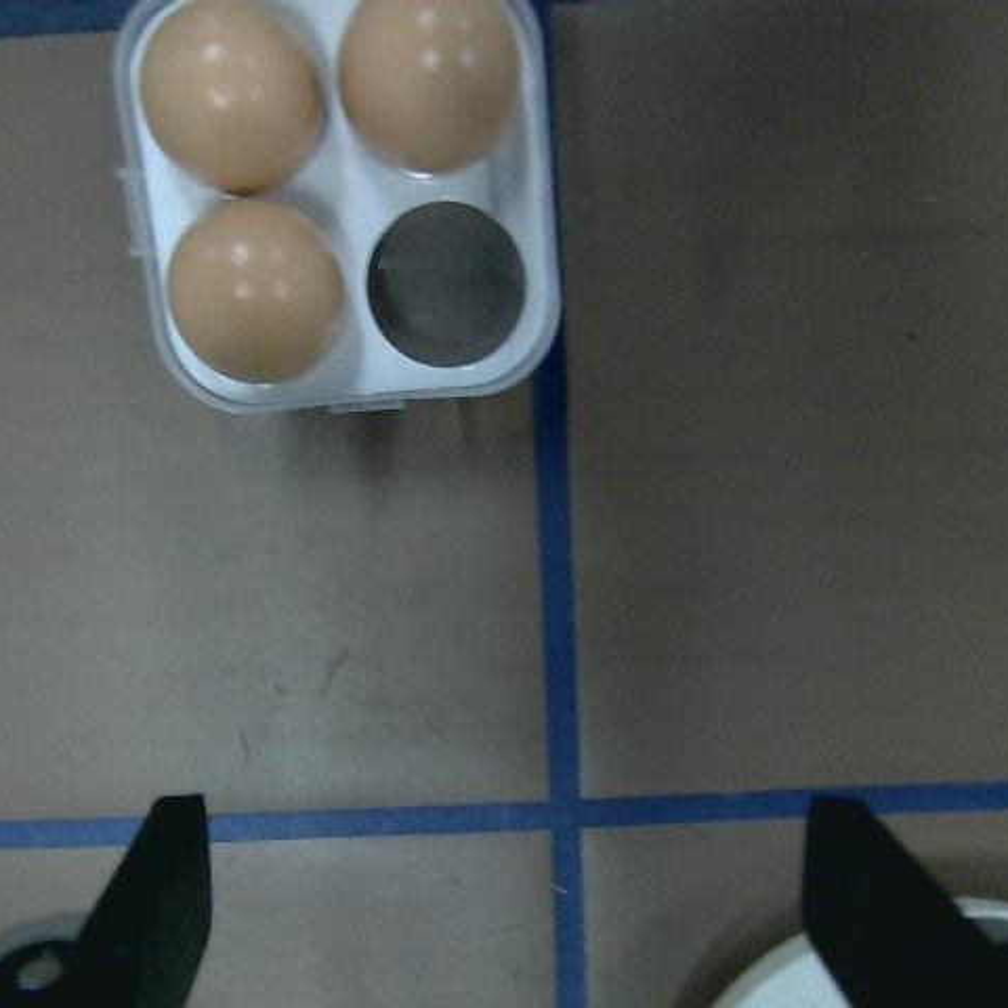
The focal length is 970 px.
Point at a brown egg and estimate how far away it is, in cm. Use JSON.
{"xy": [257, 282], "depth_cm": 23.0}
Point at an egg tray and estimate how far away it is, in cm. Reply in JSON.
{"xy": [353, 194], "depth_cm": 24.6}
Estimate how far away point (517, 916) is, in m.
0.34
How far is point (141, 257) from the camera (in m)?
0.30
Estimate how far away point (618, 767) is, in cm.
32.3
